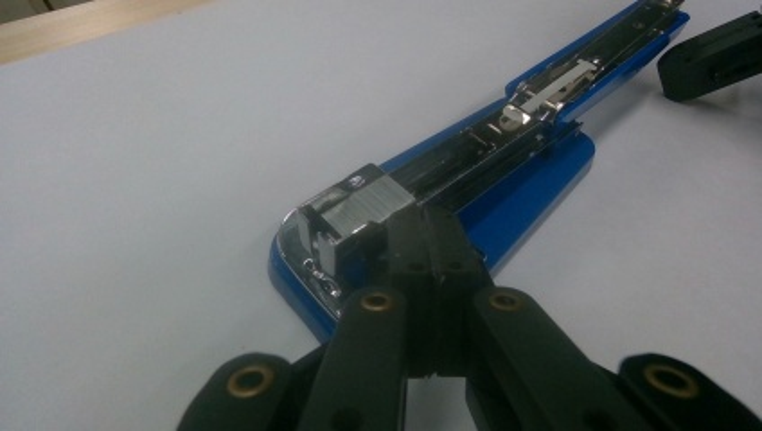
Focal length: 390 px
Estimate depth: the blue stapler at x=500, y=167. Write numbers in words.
thirteen centimetres
